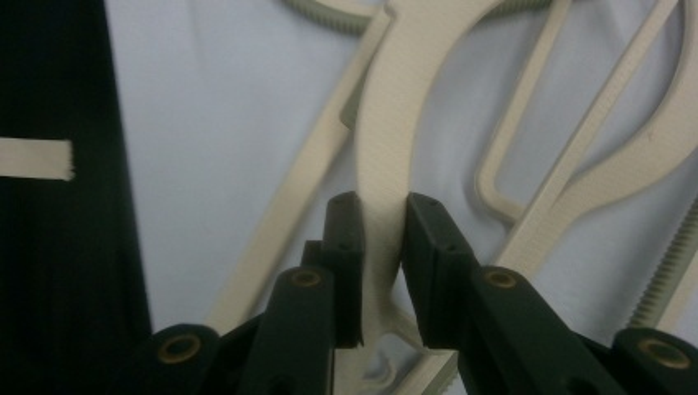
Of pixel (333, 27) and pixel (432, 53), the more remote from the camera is pixel (333, 27).
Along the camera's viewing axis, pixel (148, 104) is 0.136 meters out.
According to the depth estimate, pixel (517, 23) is 0.143 meters from the camera.
